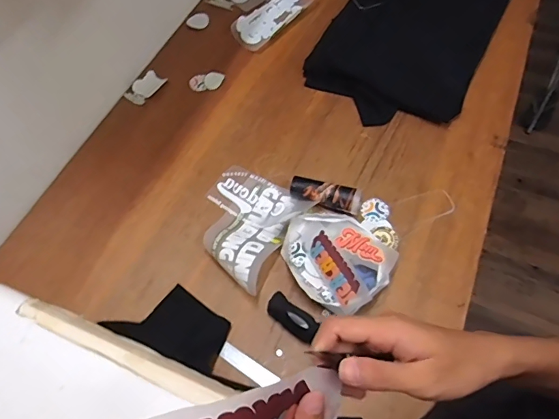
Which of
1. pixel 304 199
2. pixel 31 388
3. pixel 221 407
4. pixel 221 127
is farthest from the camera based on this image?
pixel 221 127

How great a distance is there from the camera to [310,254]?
0.822 m

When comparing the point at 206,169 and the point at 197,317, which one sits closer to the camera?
the point at 197,317

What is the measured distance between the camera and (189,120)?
1.053 meters

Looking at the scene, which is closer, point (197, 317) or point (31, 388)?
point (31, 388)

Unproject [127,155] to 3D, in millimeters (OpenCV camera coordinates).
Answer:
(-346, -122, 995)

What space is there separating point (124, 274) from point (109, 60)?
55.8 centimetres

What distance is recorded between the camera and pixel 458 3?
120.5 centimetres

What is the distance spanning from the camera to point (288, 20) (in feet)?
3.940

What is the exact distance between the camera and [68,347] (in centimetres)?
61.8

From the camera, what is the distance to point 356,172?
934 mm

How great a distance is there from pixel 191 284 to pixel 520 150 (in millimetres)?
1645

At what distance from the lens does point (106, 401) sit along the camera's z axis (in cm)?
58.0

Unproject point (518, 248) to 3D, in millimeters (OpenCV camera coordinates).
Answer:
(908, 147, 1674)

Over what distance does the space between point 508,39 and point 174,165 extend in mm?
850

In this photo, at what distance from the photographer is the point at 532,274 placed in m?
1.618

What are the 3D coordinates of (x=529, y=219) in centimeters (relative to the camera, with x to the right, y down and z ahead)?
(100.3, 4.1, 176.8)

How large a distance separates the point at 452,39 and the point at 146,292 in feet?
3.348

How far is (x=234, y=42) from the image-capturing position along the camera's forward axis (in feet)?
3.863

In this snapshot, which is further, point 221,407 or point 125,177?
point 125,177

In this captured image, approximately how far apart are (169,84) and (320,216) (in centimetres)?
56.2

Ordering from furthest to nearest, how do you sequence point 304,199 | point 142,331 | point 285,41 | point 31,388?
point 285,41
point 304,199
point 142,331
point 31,388

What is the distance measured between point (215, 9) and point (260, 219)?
708 millimetres
